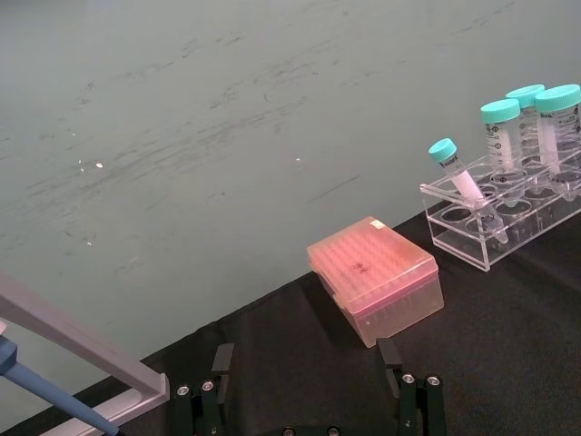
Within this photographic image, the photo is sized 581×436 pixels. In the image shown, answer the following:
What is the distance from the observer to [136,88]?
0.579 meters

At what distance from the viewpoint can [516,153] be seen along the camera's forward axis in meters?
0.360

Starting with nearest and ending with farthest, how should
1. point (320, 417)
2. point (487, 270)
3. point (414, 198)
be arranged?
point (320, 417), point (487, 270), point (414, 198)

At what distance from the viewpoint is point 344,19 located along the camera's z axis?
645 millimetres

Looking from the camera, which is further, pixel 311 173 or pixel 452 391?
pixel 311 173

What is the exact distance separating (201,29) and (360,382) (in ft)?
1.854

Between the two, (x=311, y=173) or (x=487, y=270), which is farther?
(x=311, y=173)

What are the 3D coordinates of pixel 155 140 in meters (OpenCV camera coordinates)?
(-0.233, -0.123, 0.610)

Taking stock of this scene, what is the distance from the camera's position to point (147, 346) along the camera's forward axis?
0.720 meters

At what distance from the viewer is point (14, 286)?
260 millimetres

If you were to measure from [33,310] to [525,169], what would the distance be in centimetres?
45.9

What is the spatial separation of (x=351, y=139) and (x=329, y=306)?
1.419 ft

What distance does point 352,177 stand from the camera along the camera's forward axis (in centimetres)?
74.3

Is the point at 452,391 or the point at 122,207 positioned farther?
the point at 122,207

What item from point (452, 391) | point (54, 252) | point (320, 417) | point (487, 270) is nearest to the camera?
point (452, 391)

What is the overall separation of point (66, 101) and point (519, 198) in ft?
2.081

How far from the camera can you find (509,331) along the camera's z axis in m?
0.271

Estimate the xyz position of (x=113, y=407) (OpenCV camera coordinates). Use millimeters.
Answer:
(-167, 182, 331)

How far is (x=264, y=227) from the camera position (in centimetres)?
71.8

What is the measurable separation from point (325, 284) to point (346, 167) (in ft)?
1.378

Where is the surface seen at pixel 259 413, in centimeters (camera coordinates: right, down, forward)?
(-2.7, 16.4, 28.9)

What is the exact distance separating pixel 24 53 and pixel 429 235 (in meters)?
0.622

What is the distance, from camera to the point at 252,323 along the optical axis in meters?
0.392
